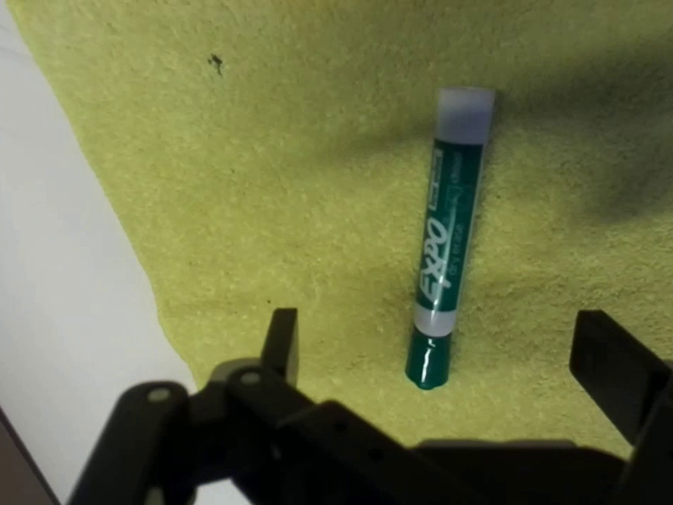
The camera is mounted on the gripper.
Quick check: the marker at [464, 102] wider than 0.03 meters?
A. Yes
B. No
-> B.
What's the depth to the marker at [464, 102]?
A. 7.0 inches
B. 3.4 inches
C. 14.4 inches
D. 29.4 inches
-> A.
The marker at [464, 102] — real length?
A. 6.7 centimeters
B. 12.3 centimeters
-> B.
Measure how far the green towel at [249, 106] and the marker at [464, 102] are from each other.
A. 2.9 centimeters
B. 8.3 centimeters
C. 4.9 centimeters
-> B.
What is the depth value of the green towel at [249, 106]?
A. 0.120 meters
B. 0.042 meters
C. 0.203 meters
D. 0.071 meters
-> C.
